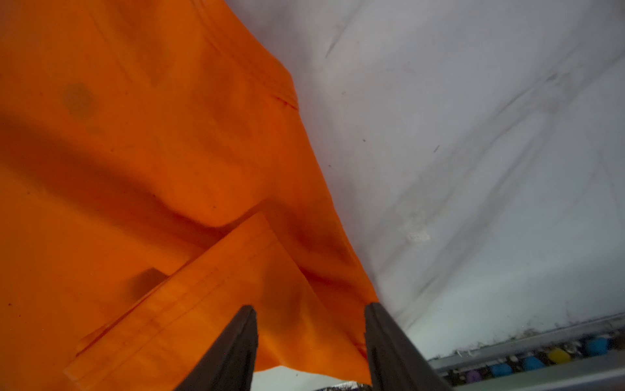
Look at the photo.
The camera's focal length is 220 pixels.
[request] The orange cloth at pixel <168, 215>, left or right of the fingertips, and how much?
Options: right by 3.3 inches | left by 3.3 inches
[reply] left by 3.3 inches
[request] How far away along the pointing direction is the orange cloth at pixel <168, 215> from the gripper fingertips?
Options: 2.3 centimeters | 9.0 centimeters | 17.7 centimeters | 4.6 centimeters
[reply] 4.6 centimeters
